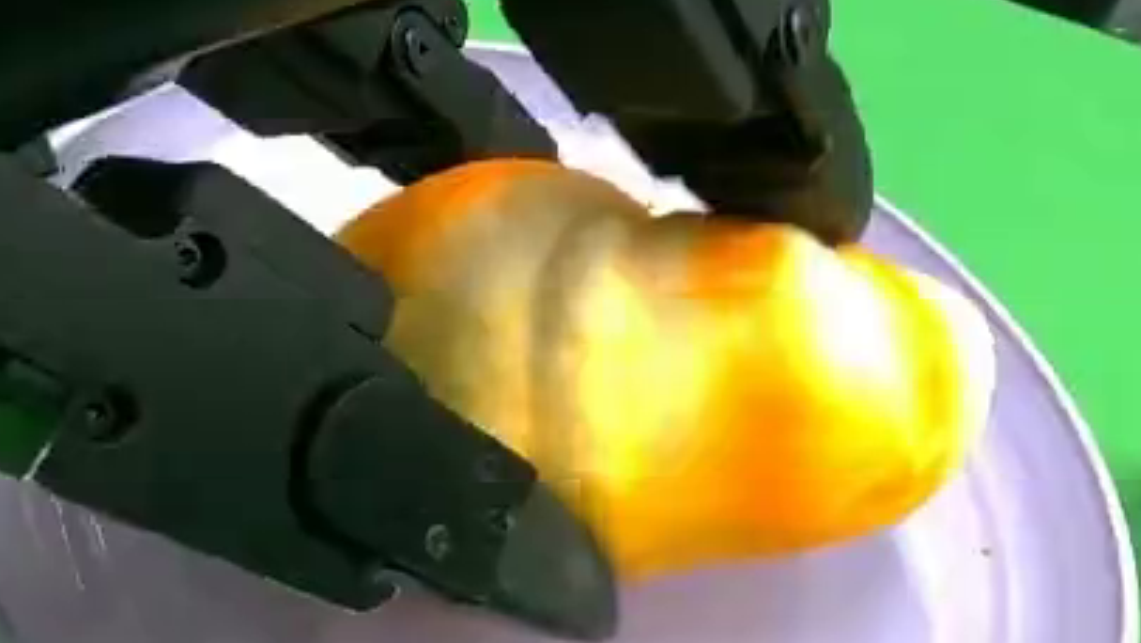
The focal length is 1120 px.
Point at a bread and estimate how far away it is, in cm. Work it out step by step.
Position in the image: (733, 390)
Opposite edges: (603, 542), (692, 215)
Size in the image = √((692 − 603)² + (542 − 215)²) = 339 px
Physical size ≈ 4.3 cm
Distance from the camera = focal length × physical size ÷ size in the image = 1120 × 4.3 ÷ 339 = 14.2 cm
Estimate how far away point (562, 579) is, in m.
0.120
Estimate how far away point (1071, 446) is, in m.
0.216
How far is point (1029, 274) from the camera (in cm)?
30.8
